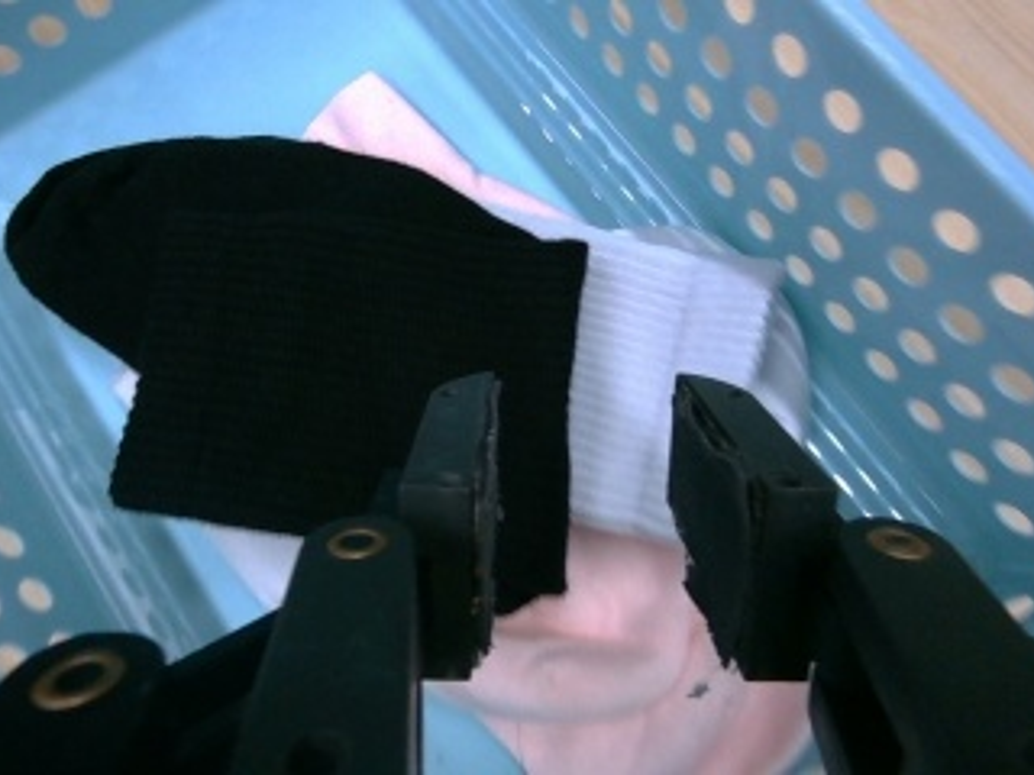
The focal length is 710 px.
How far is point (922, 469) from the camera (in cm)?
17.5
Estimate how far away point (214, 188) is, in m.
0.179
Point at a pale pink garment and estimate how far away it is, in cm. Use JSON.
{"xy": [602, 692], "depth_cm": 15.6}
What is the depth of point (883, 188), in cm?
13.4
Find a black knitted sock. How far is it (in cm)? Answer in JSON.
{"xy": [289, 276], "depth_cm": 15.8}
